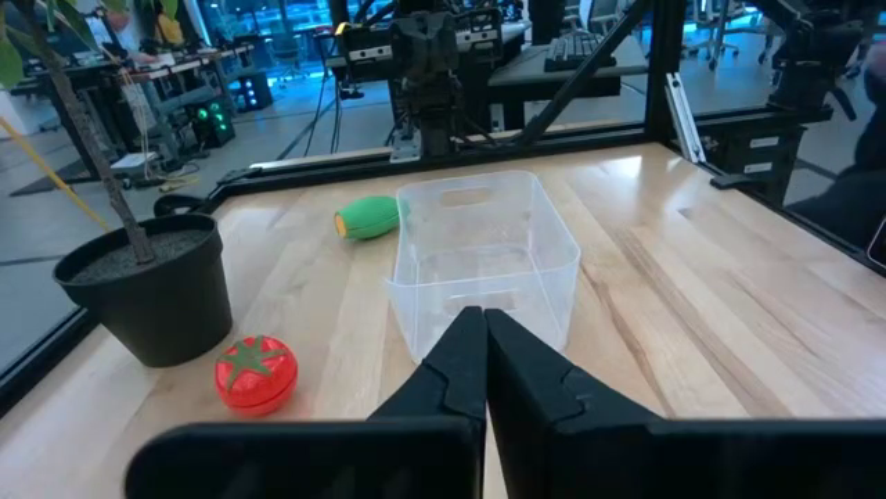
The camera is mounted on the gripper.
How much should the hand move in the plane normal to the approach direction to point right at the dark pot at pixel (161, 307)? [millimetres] It's 232 mm left and 101 mm down in the gripper's frame.
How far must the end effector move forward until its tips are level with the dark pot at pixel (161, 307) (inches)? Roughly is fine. Something like 8 in.
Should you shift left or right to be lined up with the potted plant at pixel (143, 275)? Hmm, left.
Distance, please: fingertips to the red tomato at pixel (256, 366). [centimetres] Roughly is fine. That's about 25 cm.
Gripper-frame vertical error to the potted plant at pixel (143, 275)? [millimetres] Go 70 mm down.
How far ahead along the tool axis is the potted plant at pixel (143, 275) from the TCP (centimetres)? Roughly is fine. Approximately 20 cm.
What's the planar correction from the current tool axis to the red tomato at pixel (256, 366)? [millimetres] You'd move 141 mm left and 121 mm down.
